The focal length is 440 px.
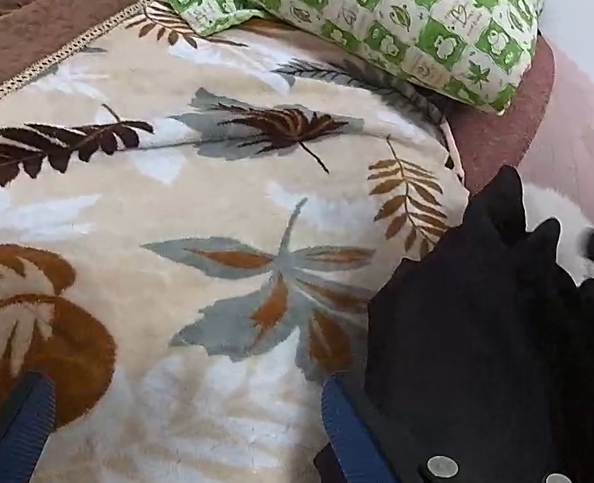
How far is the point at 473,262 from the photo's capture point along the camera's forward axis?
0.727ft

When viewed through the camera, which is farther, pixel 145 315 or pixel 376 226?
pixel 376 226

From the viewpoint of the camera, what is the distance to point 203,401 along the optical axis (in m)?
0.19

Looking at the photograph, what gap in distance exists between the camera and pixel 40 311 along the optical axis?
16.8 cm

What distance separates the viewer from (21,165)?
24.5cm

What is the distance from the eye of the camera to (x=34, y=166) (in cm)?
24.9

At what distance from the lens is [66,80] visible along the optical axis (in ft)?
1.05

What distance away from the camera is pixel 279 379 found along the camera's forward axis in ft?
0.73

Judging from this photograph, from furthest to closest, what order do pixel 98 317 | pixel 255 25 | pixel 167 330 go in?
pixel 255 25
pixel 167 330
pixel 98 317

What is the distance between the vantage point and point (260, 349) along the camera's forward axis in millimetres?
230

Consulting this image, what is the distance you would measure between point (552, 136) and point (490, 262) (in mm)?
373

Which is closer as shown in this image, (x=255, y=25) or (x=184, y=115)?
(x=184, y=115)

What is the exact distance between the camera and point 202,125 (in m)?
0.32

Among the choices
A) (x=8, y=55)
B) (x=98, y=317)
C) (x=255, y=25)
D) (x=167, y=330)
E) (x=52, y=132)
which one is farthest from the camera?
(x=255, y=25)

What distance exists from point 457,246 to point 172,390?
0.17 metres

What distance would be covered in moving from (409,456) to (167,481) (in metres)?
0.12

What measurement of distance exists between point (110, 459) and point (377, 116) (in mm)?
411

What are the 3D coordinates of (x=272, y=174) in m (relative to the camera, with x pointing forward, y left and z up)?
(0.338, 0.018, 0.052)

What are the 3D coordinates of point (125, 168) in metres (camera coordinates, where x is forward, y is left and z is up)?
(0.282, 0.116, 0.052)

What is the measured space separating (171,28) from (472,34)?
312 millimetres

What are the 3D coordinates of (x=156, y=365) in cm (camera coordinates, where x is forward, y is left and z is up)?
(19.3, 6.5, -5.9)

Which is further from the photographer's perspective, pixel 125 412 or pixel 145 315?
pixel 145 315

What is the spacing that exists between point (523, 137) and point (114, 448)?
53.7cm
